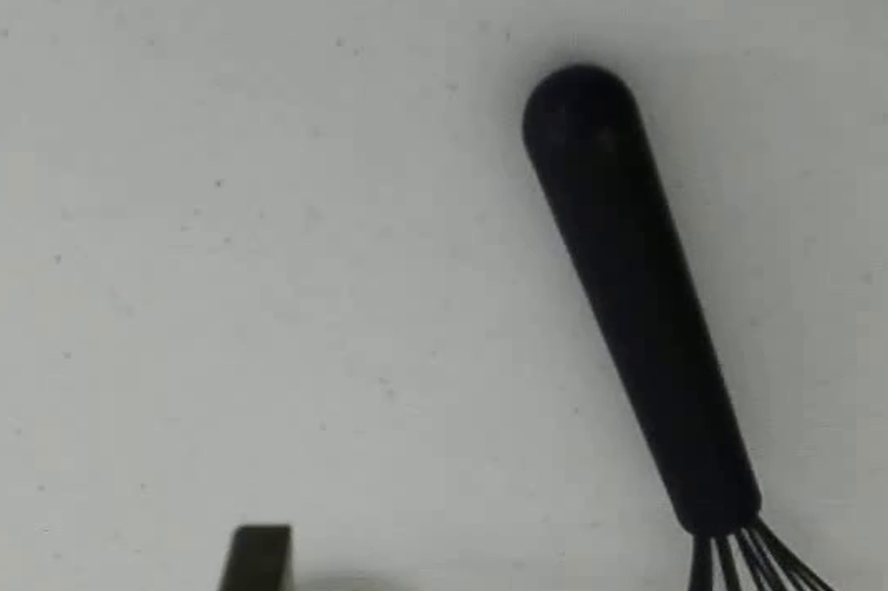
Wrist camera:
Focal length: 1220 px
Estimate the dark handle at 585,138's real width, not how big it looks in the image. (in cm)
Approximately 2.3 centimeters.

